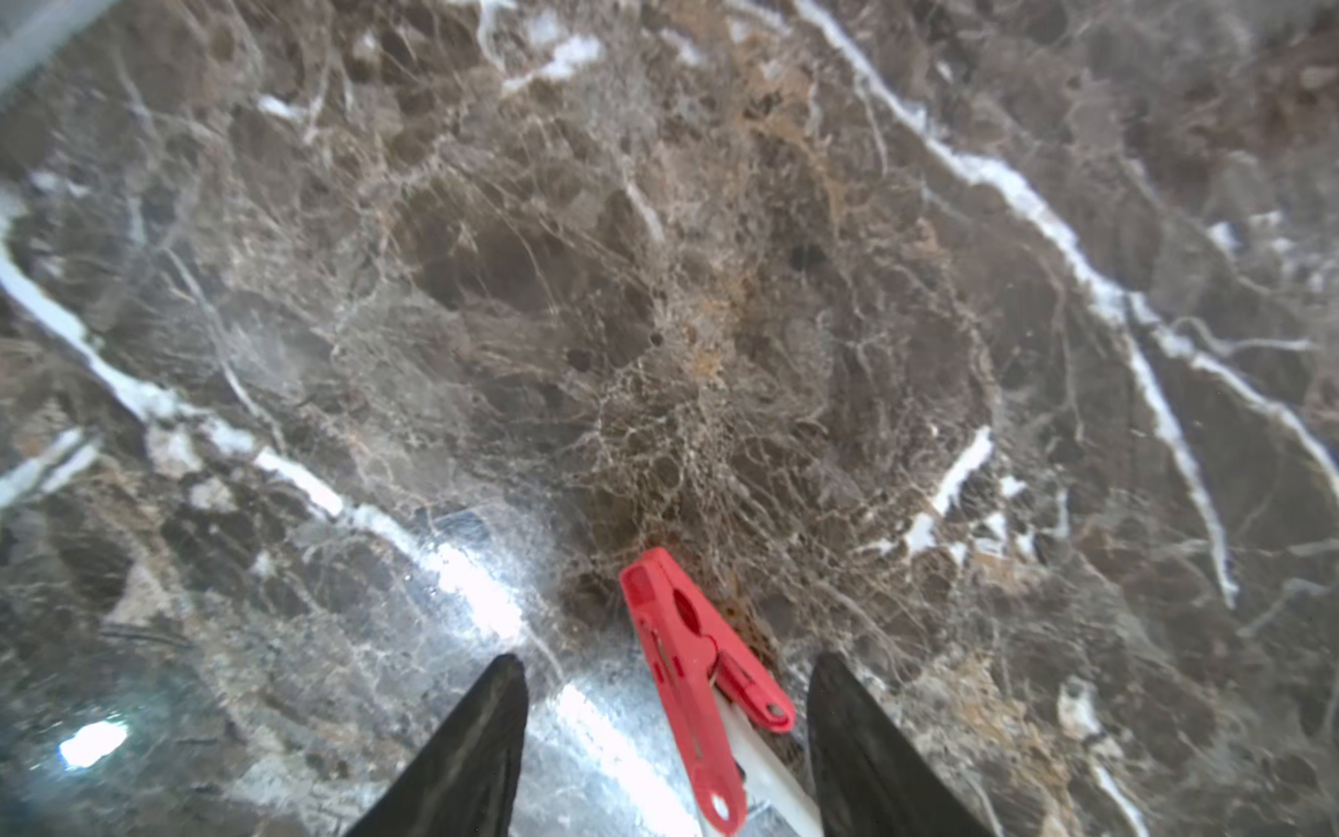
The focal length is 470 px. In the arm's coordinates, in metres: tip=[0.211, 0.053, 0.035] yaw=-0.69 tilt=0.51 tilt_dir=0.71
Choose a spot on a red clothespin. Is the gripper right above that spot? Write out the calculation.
Red clothespin: pixel (699, 674)
Spot straight below the gripper: (659, 652)
Error right in the picture ≈ 0.008 m
Error up in the picture ≈ -0.004 m
Picture right, in the arm's axes = (cos(yaw), sin(yaw)) = (cos(-0.69), sin(-0.69)) = (0.771, -0.637)
Picture up, in the arm's axes = (-sin(yaw), cos(yaw)) = (0.637, 0.771)
Move = error right · picture right + error up · picture up = 0.008 · (0.771, -0.637) + (-0.004) · (0.637, 0.771) = (0.004, -0.008) m
Target = tip + move = (0.211, 0.053) + (0.004, -0.008) = (0.215, 0.045) m
Distance to move = √(0.004² + (-0.008)²) = 0.009 m
Lined up (within 0.02 m)? 0.009 < 0.02, so yes
